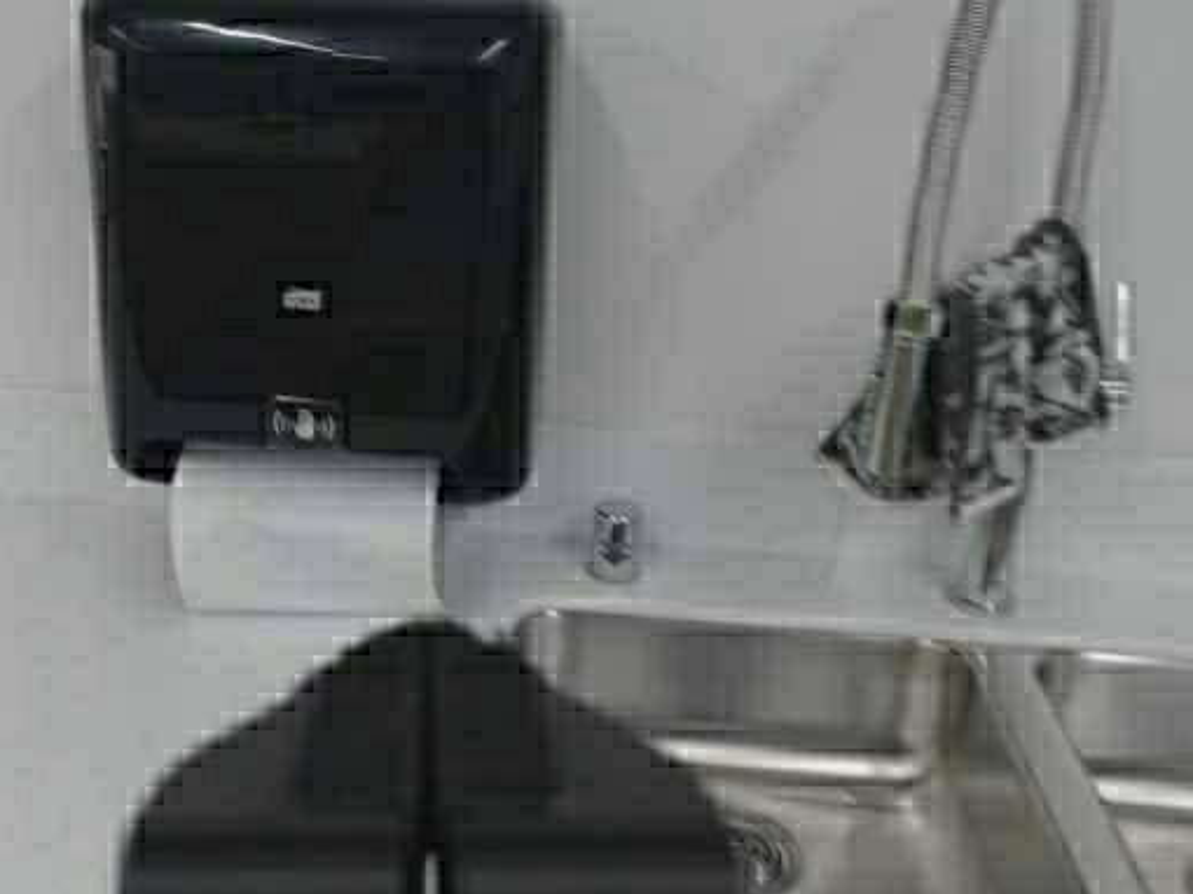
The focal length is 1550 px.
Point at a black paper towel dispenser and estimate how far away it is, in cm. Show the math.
Pixel: (321, 164)
Endpoints: (101, 250), (539, 250)
Apparent size = 539 − 101 = 438 px
True size ≈ 29.1 cm
Distance = focal length × true size / apparent size = 1550 × 29.1 / 438 = 103.0 cm
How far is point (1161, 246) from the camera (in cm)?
113.2
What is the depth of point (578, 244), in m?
1.170
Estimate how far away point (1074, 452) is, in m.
1.203
